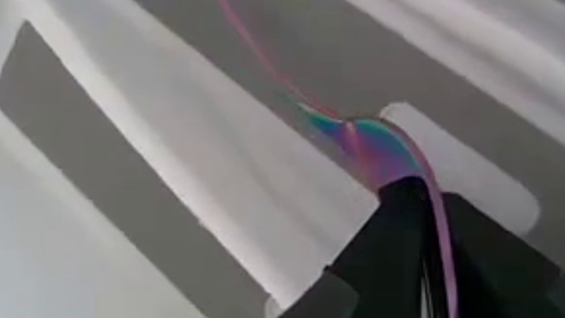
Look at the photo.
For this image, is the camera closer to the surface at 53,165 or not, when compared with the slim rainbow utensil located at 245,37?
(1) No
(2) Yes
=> (1) No
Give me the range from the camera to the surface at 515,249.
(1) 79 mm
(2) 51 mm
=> (1) 79 mm
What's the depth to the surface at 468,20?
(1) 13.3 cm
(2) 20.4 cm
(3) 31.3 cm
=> (1) 13.3 cm
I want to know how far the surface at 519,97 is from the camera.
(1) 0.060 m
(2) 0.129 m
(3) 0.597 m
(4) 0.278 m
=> (2) 0.129 m
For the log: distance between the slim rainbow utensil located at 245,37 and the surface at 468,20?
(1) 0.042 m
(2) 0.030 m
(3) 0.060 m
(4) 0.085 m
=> (3) 0.060 m
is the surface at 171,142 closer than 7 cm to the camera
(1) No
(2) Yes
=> (1) No
